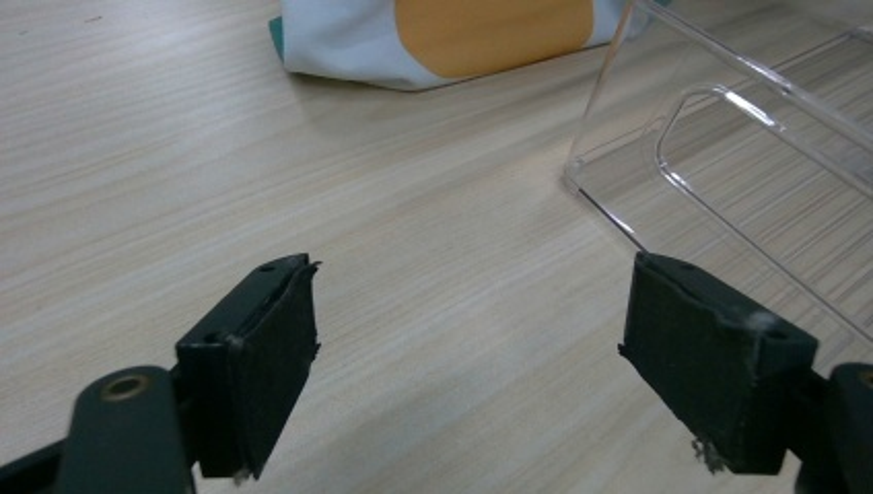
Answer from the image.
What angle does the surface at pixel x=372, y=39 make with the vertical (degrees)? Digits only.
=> 36
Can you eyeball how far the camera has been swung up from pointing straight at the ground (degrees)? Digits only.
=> 36
